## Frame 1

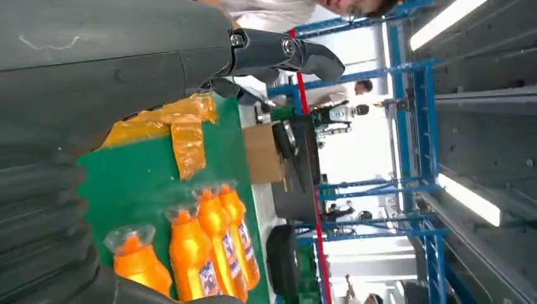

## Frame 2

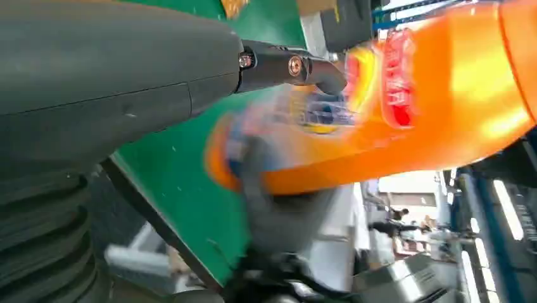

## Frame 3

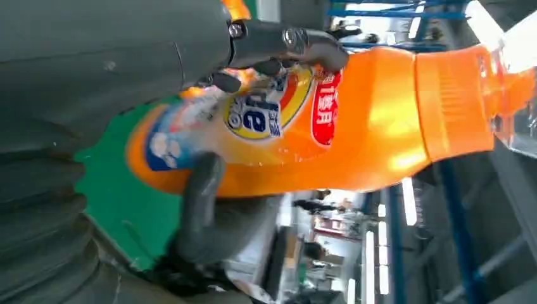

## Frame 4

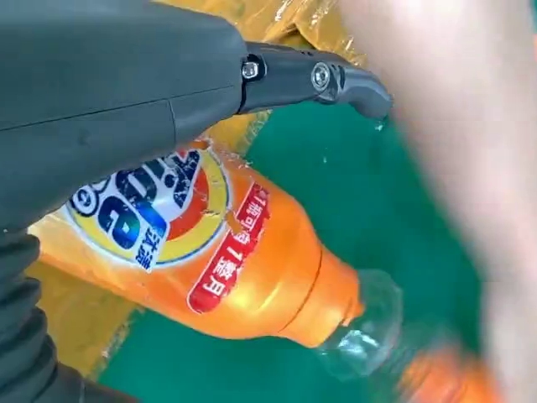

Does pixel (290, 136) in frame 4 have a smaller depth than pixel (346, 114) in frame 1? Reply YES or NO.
YES.
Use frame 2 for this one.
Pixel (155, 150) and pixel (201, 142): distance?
Around 8.4 centimeters.
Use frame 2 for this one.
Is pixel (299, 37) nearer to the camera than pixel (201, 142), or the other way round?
Pixel (201, 142).
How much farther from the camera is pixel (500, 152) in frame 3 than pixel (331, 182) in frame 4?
176.7 centimeters.
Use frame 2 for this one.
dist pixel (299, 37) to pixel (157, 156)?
Around 60.2 centimeters.
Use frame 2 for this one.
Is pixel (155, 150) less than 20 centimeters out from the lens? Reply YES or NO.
NO.
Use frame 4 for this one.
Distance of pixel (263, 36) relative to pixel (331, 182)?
Around 10.6 centimeters.
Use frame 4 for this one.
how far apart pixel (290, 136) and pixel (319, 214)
Around 5.3 centimeters.
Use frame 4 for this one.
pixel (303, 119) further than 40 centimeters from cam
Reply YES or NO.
NO.
